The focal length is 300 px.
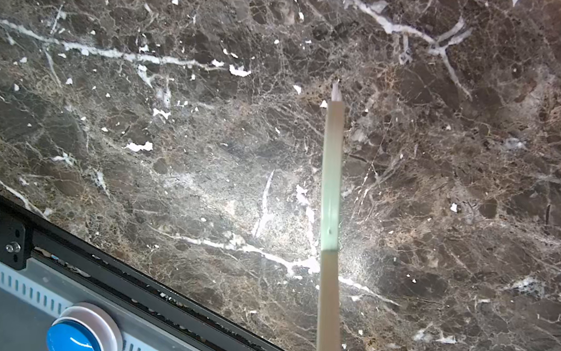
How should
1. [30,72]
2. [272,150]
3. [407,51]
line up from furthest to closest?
1. [30,72]
2. [272,150]
3. [407,51]

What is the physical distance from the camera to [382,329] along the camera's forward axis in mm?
295

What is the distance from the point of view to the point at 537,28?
223 mm

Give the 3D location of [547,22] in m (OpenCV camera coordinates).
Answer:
(0.205, -0.109, 0.221)

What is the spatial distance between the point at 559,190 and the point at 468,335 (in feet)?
0.51

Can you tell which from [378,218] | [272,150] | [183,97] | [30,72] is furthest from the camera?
[30,72]

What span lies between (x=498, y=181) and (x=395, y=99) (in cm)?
11.4

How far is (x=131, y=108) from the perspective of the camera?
348mm

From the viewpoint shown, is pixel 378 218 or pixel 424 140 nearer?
pixel 424 140

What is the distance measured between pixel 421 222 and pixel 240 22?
0.784 feet

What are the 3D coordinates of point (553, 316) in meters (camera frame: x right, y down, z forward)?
(0.262, 0.125, 0.238)

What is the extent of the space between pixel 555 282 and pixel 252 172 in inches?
12.13

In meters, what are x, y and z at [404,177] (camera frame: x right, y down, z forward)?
(0.116, 0.003, 0.269)

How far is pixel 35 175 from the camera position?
405 millimetres

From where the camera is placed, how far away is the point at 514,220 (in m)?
0.24

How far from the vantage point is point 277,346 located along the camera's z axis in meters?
0.34

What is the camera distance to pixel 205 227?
1.130 feet

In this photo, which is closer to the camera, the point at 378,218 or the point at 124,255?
the point at 378,218

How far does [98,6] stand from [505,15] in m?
0.36

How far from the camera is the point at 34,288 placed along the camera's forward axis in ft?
1.44

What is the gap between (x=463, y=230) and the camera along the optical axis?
0.842 ft

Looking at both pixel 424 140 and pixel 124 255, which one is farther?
pixel 124 255

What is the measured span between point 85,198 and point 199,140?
0.17 meters
